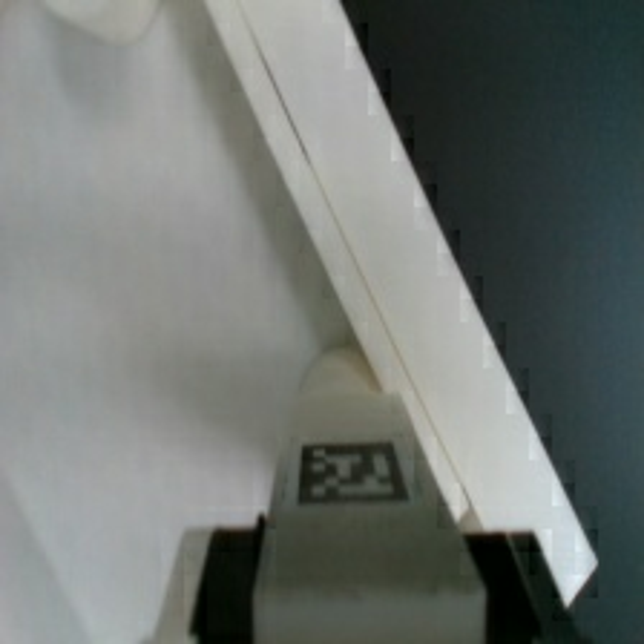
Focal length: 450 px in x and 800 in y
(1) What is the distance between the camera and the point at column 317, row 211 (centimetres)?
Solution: approximately 12.0 cm
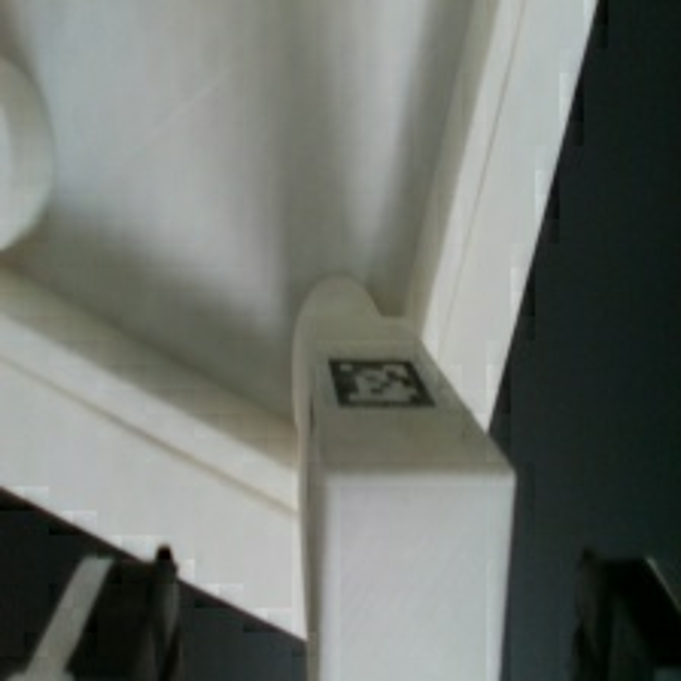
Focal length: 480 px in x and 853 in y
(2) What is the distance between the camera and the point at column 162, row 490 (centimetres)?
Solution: approximately 13.4 cm
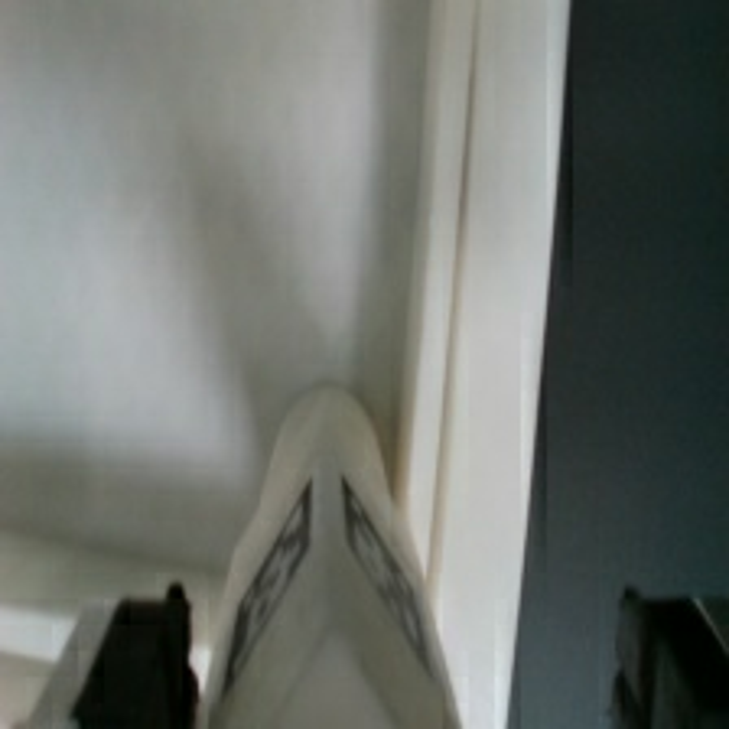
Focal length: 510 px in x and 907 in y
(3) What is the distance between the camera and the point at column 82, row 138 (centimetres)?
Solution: approximately 13.1 cm
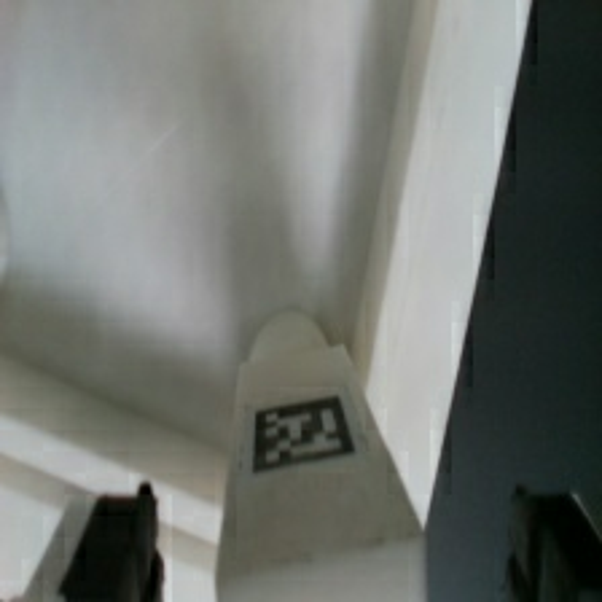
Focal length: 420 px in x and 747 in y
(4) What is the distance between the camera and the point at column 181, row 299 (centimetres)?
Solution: approximately 14.3 cm
